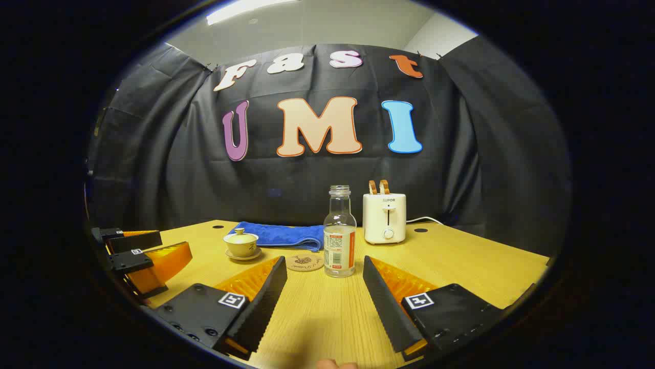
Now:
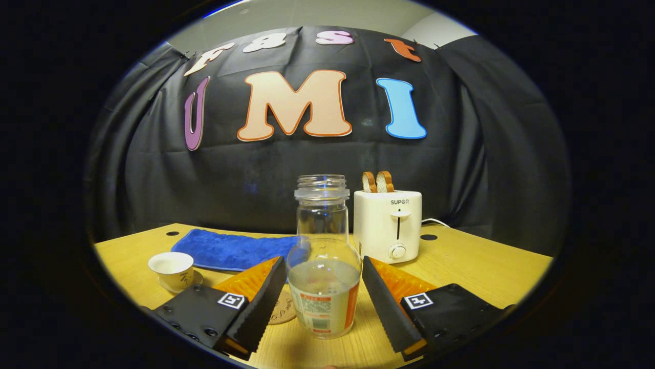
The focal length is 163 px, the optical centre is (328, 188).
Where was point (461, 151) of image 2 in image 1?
[454, 161]
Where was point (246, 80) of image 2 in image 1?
[279, 105]
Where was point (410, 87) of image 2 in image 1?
[410, 107]
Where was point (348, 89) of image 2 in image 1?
[359, 113]
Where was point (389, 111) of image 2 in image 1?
[391, 131]
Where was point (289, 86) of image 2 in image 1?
[313, 113]
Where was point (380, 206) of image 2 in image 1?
[376, 203]
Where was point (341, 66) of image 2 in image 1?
[353, 91]
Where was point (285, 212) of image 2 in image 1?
[313, 210]
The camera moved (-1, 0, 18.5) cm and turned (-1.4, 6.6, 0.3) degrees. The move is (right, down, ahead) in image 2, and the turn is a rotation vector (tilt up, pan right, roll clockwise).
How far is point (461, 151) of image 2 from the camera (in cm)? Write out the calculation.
Same point in image 1: (454, 161)
Lens distortion: too large to triangulate
Depth ~ 49.9 cm
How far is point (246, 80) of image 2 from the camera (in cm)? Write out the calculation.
Same point in image 1: (279, 105)
Lens distortion: too large to triangulate
Depth ~ 44.1 cm
